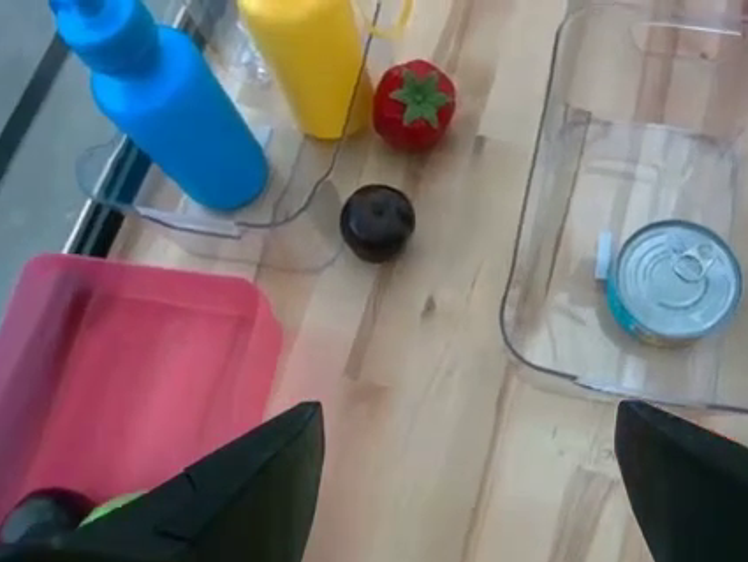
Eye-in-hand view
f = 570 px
To swap the tin can seen at column 673, row 284 and the small red fruit seen at column 414, row 94, which way should someone at the camera slide the small red fruit seen at column 414, row 94, left or right?
[a] left [b] right
Answer: b
If the small red fruit seen at column 414, row 94 drifted to the left in the image and the tin can seen at column 673, row 284 didn't move, would the two get closer horizontally?
[a] yes [b] no
Answer: b
